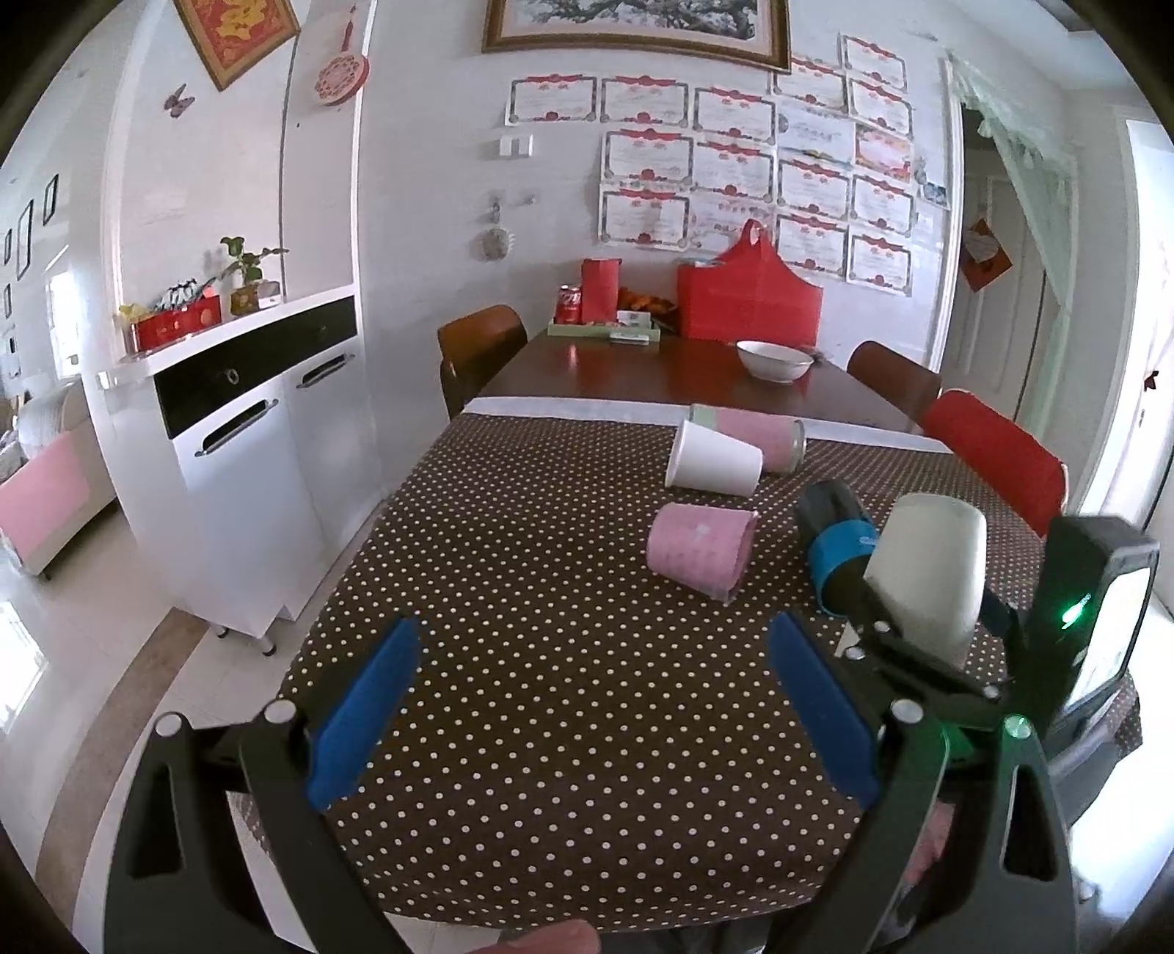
Operator: Suppose you list the objects from nearest to farthest relative to the camera. Is the pink cup located at x=698, y=548 listed earlier than the large white cup located at x=927, y=564?
Robot: No
Operator: If a radar at the camera scanned the scene, which of the large white cup located at x=927, y=564 or the pink cup located at x=698, y=548 would give the shorter echo delay?
Robot: The large white cup
Operator: To slide the large white cup located at x=927, y=564 toward the centre of the photo, which side of it should you push on, right or left?
Robot: Right
Operator: Would turning the camera right swing it away from or toward the large white cup located at x=927, y=564?
Robot: Toward
